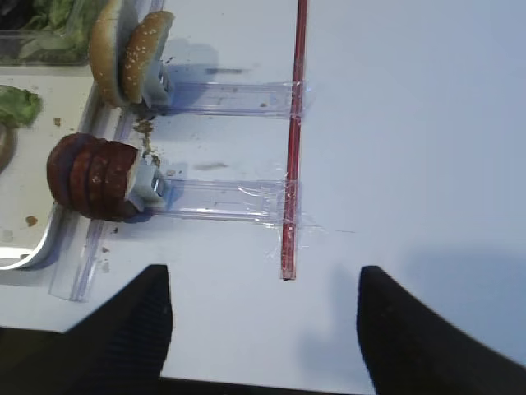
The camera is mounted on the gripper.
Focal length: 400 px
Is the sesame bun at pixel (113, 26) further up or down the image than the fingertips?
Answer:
up
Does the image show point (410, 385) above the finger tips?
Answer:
no
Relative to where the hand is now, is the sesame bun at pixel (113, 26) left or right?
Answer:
left
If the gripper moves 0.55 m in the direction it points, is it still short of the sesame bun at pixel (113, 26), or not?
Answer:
no
